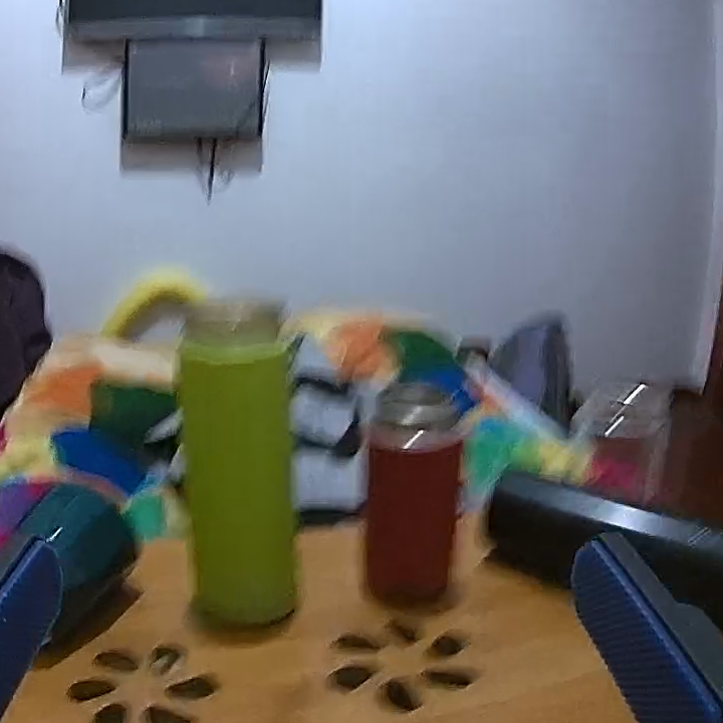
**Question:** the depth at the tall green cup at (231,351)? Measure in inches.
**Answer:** 12.0 in

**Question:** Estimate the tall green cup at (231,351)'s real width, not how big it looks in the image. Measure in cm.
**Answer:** 5.7 cm

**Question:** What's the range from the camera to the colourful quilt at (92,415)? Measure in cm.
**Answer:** 84.2 cm

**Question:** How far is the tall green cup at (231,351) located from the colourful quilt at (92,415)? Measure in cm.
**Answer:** 61.2 cm

